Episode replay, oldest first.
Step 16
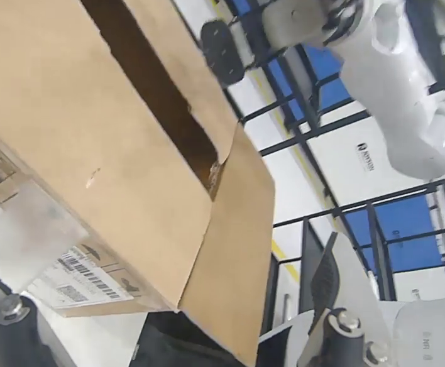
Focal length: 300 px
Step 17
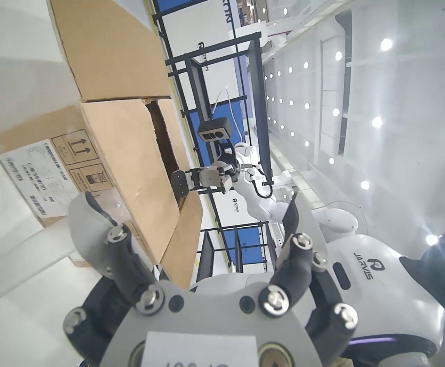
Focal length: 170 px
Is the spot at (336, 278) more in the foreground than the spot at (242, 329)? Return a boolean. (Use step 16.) True
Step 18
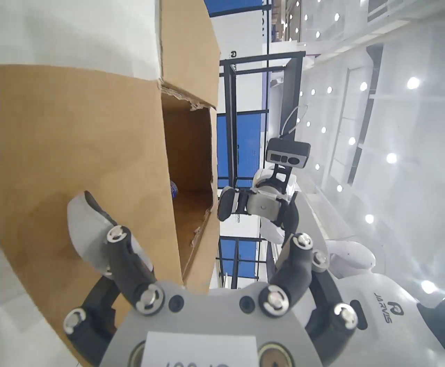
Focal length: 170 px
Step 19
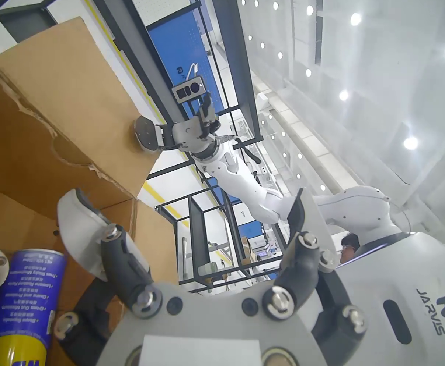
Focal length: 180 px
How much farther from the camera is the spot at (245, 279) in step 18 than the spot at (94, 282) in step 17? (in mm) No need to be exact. 4167 mm
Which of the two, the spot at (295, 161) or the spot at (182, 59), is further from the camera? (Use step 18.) The spot at (295, 161)
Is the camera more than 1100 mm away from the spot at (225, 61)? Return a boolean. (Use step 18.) False
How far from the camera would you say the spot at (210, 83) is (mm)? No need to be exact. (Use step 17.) 2693 mm
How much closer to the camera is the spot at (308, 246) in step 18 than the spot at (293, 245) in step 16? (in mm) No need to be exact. 2614 mm
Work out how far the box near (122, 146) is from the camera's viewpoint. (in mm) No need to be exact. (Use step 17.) 204 mm
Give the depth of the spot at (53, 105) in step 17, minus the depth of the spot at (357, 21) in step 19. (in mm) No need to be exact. -3053 mm
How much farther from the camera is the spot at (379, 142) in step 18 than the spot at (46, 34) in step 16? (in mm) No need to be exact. 3486 mm
